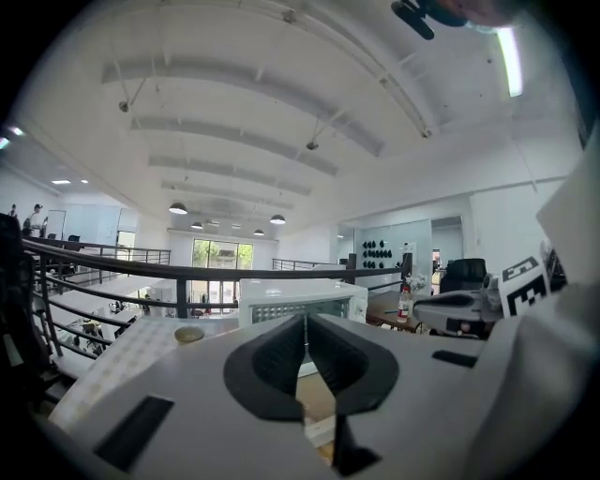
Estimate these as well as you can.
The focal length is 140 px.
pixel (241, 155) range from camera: 3.19 m
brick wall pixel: no brick wall in view
